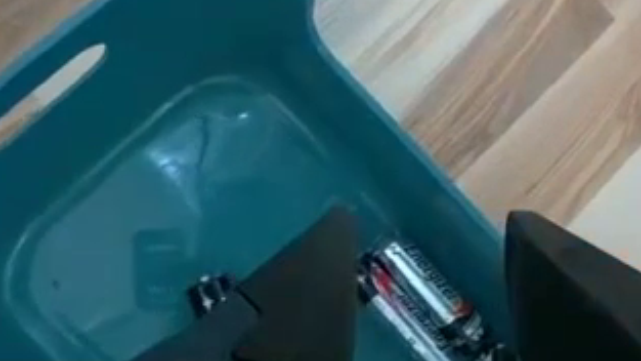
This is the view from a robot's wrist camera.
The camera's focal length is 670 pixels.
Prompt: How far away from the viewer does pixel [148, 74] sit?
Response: 21 centimeters.

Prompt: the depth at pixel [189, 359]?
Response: 6 centimeters.

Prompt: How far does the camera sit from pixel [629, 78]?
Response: 26 centimeters.

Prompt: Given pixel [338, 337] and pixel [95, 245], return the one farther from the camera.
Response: Pixel [95, 245].

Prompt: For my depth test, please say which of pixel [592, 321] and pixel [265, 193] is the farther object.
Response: Pixel [265, 193].

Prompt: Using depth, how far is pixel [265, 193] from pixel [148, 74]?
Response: 6 centimeters.

